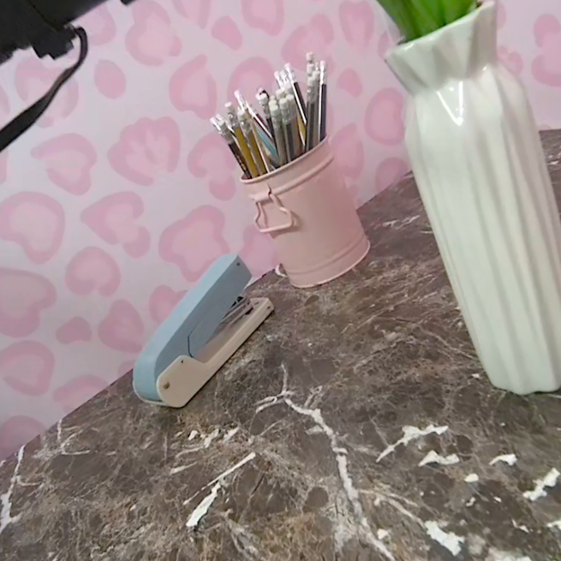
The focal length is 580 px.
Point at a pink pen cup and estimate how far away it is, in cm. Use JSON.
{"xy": [304, 201], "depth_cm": 53.1}
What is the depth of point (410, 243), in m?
0.546
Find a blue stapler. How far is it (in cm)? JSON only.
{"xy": [213, 319], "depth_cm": 51.6}
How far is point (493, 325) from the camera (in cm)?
30.2
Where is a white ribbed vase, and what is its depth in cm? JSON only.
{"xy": [470, 122], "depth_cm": 25.2}
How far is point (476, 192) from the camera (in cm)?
26.5
